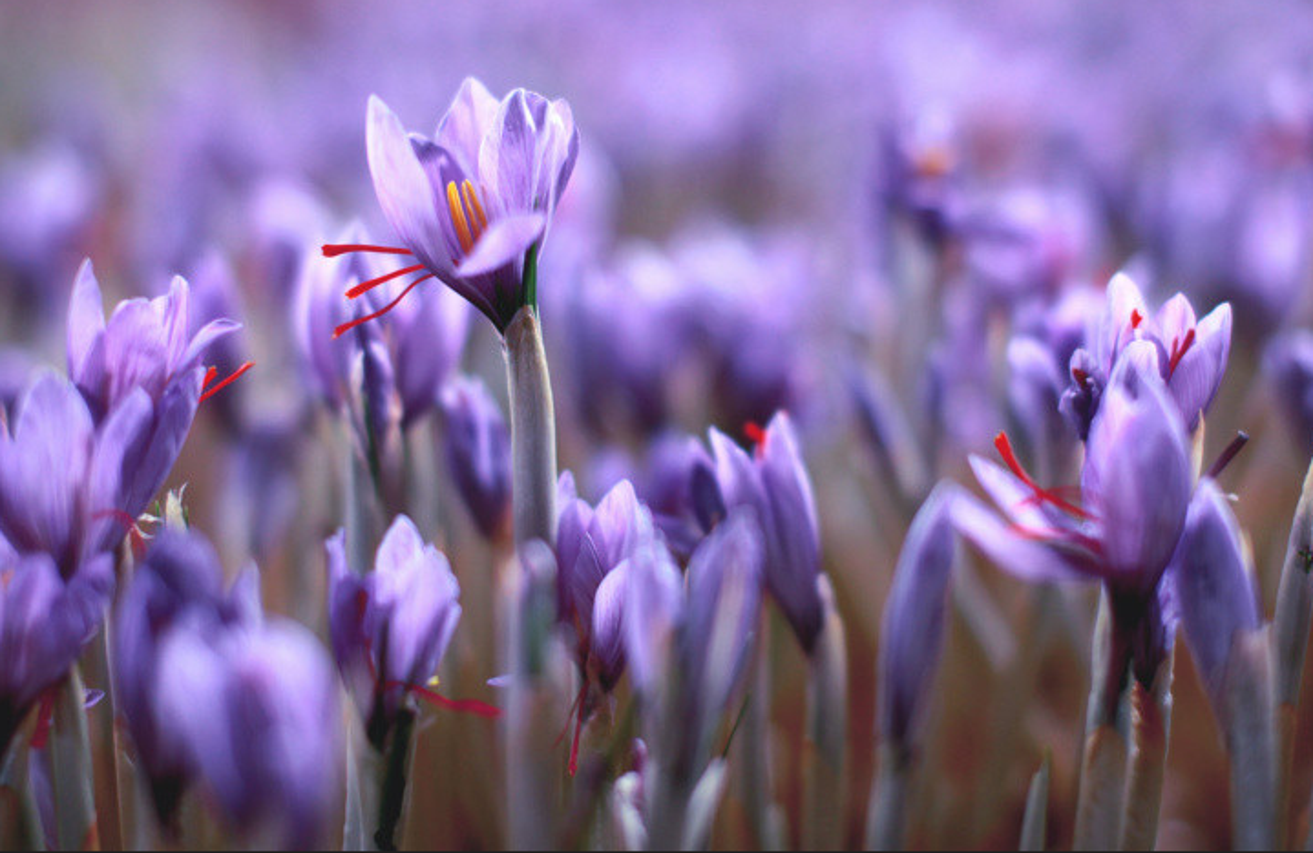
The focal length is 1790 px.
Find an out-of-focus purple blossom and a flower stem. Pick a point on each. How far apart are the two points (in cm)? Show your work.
Out-of-focus purple blossom: pixel (139, 651), depth ≈ 27.3 cm
Flower stem: pixel (532, 430), depth ≈ 30.3 cm
Offset across the image ≈ 6.7 cm
Depth offset = 30.3 - 27.3 = 3.0 cm
Straight-line distance = √(offset across the image² + depth offset²) = √(6.7² + 3.0²) = 7.3 cm
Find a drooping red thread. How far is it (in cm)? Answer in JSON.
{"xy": [451, 704], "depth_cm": 31.3}
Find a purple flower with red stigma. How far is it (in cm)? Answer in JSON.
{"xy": [470, 196], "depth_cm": 30.5}
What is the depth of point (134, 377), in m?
0.301
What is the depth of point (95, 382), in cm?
30.4
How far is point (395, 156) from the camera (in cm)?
29.8
